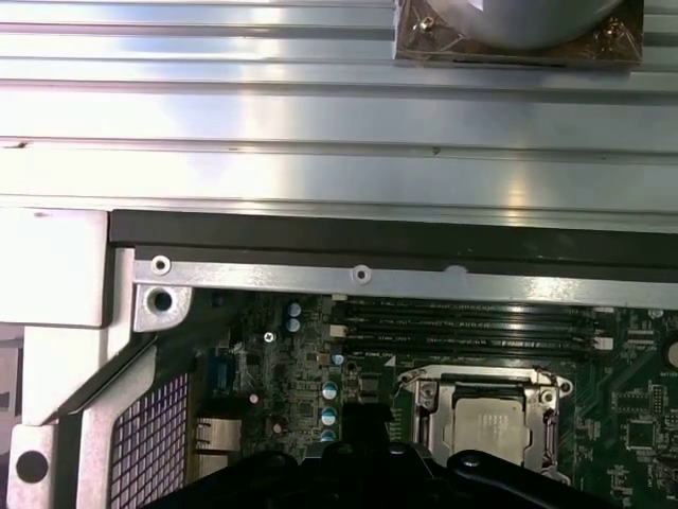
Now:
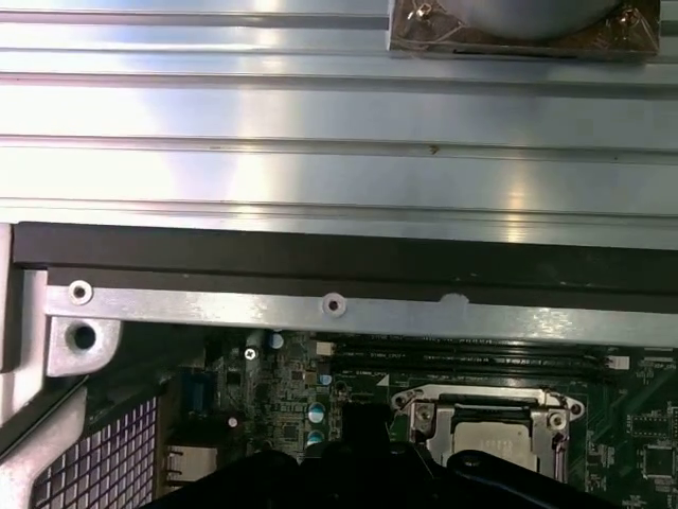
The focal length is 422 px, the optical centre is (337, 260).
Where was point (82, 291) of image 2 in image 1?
[162, 264]
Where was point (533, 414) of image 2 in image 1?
[526, 391]
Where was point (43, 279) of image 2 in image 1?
[131, 255]
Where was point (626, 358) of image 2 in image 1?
[610, 340]
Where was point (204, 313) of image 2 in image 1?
[260, 281]
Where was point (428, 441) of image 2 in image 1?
[431, 416]
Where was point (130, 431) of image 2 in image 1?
[168, 400]
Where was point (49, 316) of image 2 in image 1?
[135, 284]
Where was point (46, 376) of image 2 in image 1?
[132, 332]
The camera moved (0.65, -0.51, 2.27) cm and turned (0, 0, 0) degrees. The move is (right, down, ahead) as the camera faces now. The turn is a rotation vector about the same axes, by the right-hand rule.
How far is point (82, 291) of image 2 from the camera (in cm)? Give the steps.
Match in image 1: (162, 264)
Lens distortion: small
Corrected for the turn = (162, 264) rotated by (0, 0, 0) degrees = (162, 264)
Shift in x = 162 - 82 = 80 px
Pixels from centre = 162 - 337 = -175 px
Depth = (focal length * move right - pixels from centre * move ahead) / shift = (422 * 0.65 - (-175) * 2.27) / 80 = (274.3 - (-397.25)) / 80 = 671.55 / 80 = 8.4 cm
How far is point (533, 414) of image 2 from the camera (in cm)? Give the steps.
Match in image 1: (526, 391)
Lens distortion: small
Corrected for the turn = (526, 391) rotated by (0, 0, 0) degrees = (526, 391)
Shift in y = 391 - 414 = -23 px
Pixels from centre = 391 - 260 = 131 px
Depth = (focal length * move down - pixels from centre * move ahead) / shift = (422 * (-0.51) - 131 * 2.27) / (-23) = (-215.22 - 297.37) / (-23) = -512.59 / (-23) = 22.3 cm
